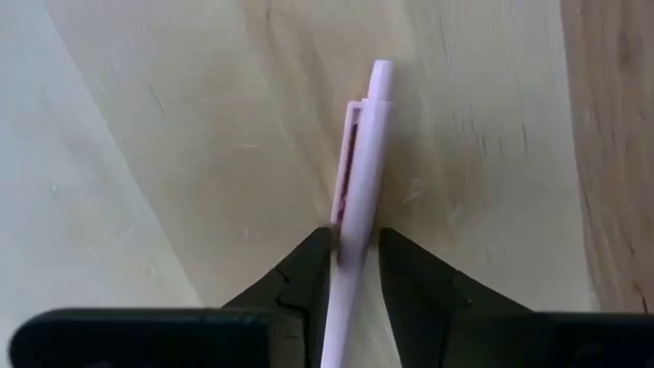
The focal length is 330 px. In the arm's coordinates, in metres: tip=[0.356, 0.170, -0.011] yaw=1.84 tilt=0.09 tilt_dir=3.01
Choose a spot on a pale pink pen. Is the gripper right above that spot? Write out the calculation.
Pale pink pen: pixel (357, 174)
Going straight down, the gripper lands at: (359, 244)
Gap right in the picture ≈ -0.002 m
Gap up in the picture ≈ 0.026 m
Picture right, in the arm's axes = (cos(yaw), sin(yaw)) = (cos(1.84), sin(1.84)) = (-0.266, 0.964)
Picture up, in the arm's axes = (-sin(yaw), cos(yaw)) = (-0.964, -0.266)
Move = gap right × picture right + gap up × picture up = -0.002 × (-0.266, 0.964) + 0.026 × (-0.964, -0.266) = (-0.025, -0.009) m
New position = tip + move = (0.356, 0.170) + (-0.025, -0.009) = (0.331, 0.161) m
Length of the move = √((-0.025)² + (-0.009)²) = 0.027 m
Lined up (within 0.02 m)? 0.027 ≥ 0.02, so no
